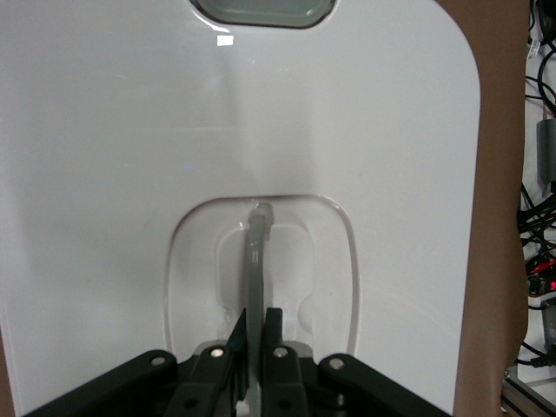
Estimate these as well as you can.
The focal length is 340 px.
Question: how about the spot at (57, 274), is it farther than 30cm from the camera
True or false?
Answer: false

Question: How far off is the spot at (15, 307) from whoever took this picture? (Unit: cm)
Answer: ~13.2cm

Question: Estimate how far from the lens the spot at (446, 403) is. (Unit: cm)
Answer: ~19.6cm

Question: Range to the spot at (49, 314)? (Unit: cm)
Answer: ~13.8cm

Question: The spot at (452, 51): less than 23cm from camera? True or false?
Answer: true

